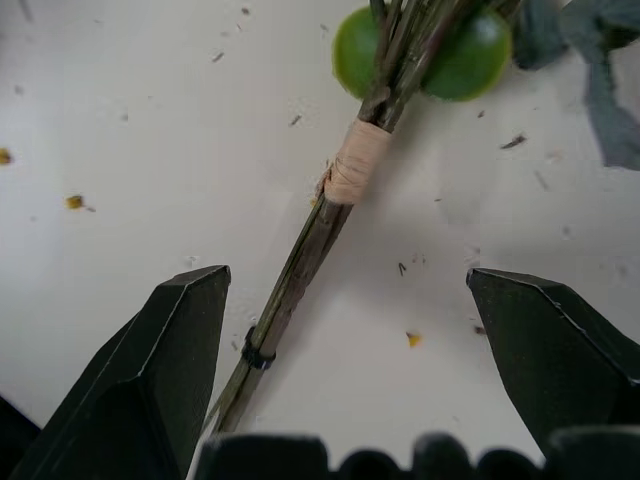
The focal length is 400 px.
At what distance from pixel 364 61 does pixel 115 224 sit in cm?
11.7

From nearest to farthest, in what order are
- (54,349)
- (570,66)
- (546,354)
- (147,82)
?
(546,354) < (570,66) < (147,82) < (54,349)

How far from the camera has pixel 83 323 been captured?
0.572 feet

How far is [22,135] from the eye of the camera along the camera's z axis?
0.531ft

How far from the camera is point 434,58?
4.10 inches

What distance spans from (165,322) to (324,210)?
6.9cm

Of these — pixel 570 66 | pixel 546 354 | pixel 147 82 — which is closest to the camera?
pixel 546 354

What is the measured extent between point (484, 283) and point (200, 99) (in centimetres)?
11.2

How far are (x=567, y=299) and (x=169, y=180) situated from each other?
0.13 m

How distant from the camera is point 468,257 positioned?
13.4cm

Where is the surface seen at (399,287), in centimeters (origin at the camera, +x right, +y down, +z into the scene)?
(3.0, 1.7, 14.1)

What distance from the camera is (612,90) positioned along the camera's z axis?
0.373 feet

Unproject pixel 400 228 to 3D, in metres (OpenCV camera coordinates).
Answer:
(0.029, -0.004, 0.136)

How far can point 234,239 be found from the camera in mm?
150

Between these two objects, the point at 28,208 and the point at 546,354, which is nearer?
the point at 546,354

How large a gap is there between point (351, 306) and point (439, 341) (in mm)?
34

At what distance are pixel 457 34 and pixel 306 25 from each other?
50 millimetres

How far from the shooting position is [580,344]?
0.217ft

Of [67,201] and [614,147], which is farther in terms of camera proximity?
[67,201]

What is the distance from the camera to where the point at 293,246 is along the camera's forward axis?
145 millimetres

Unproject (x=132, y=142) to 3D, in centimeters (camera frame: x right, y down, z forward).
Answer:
(-7.1, -3.8, 15.2)

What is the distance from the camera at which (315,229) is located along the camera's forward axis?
0.423 ft

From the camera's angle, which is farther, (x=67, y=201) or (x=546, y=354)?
(x=67, y=201)
